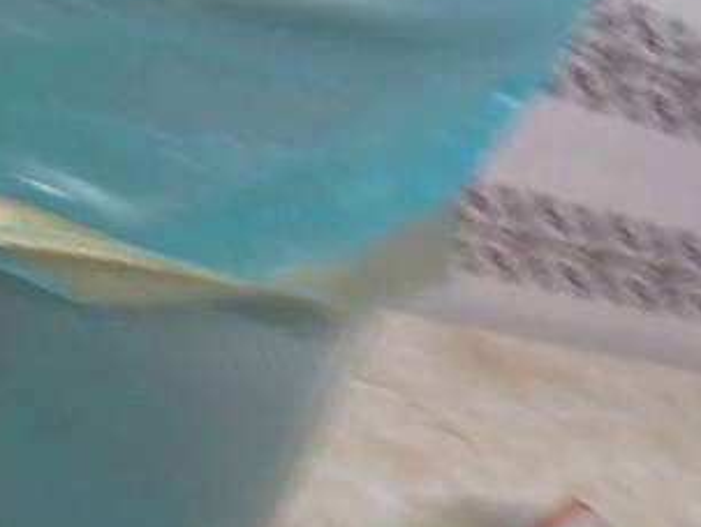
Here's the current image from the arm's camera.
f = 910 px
For pixel (350, 123) versus pixel (179, 47), closer to the camera is pixel (179, 47).
The Euclidean distance from pixel (491, 315) to pixel (139, 56) measures 52.7 cm.
Of pixel (491, 315) and pixel (429, 405), the one in front from the camera's view is pixel (429, 405).
Measured from the camera, pixel (139, 56) is 14.1 cm away.
Looking at pixel (257, 502) and pixel (683, 518), the camera sits closer to pixel (257, 502).
